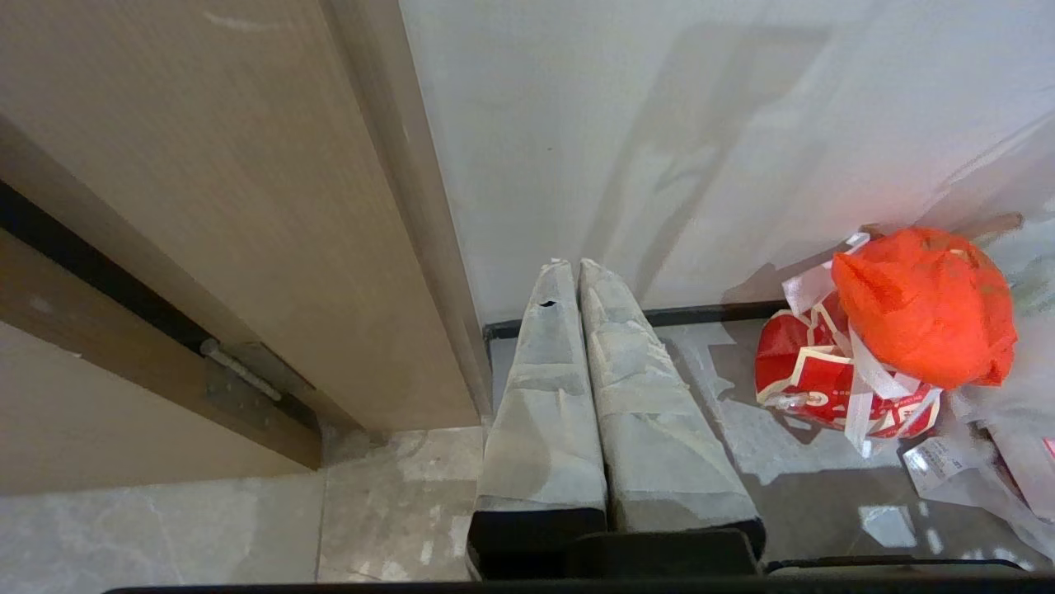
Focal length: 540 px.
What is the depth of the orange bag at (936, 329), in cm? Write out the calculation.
Actual size ≈ 19.4 cm
Edge pixels: (900, 231), (958, 385)
Apparent size = √((958 − 900)² + (385 − 231)²) = 165 px
Distance from the camera = focal length × actual size / apparent size = 540 × 19.4 / 165 = 63.5 cm
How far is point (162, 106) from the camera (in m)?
0.267
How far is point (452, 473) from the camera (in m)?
0.812
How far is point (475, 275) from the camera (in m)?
0.754
